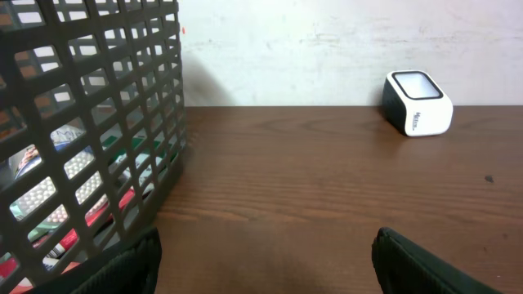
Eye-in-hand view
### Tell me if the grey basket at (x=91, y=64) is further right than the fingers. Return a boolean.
False

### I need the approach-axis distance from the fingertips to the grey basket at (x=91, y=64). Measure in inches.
4.6

